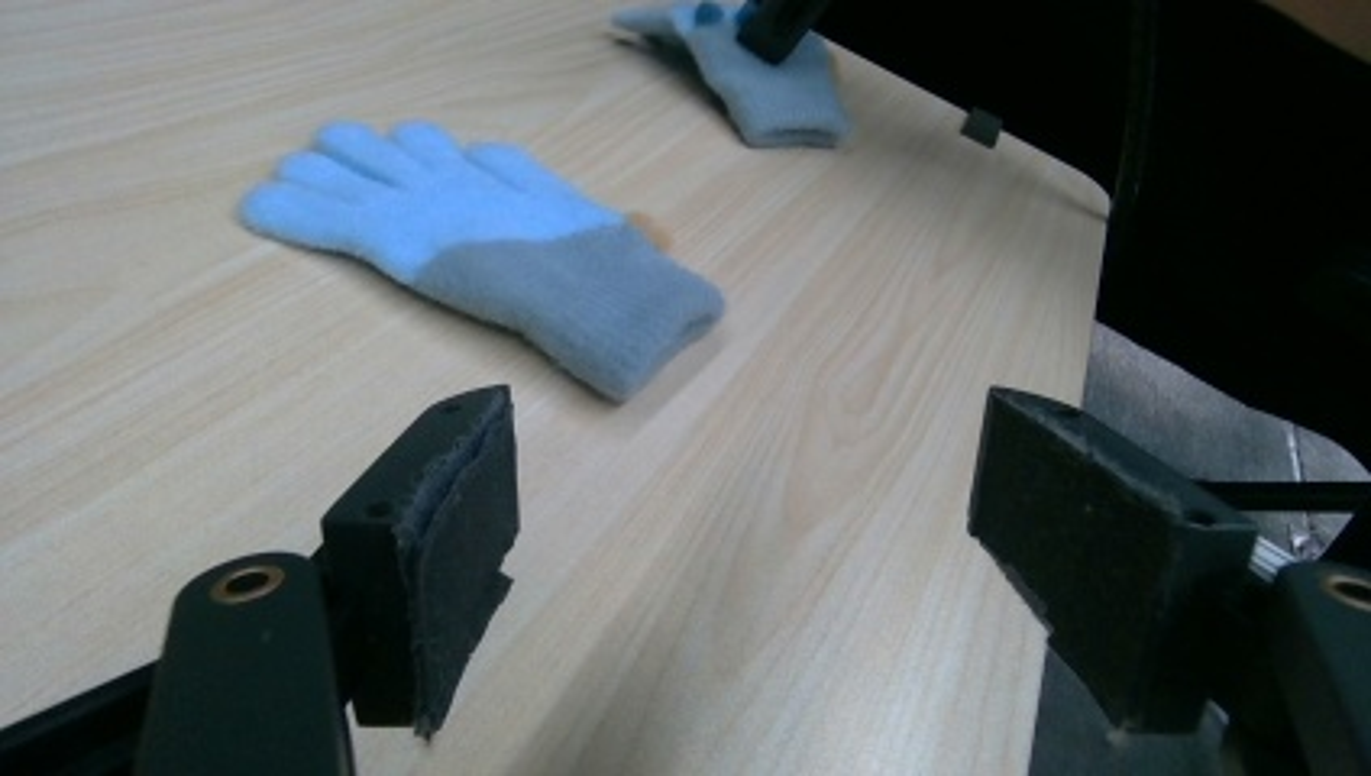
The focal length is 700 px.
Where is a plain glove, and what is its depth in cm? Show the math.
Pixel: (486, 244)
Endpoints: (305, 152), (697, 337)
Span in the image = √((697 - 305)² + (337 - 152)²) = 433 px
Physical span ≈ 13.2 cm
Depth = focal length × physical span / span in the image = 700 × 13.2 / 433 = 21.3 cm
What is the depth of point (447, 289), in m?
0.18
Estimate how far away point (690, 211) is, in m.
0.26
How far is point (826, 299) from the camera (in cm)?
24.9
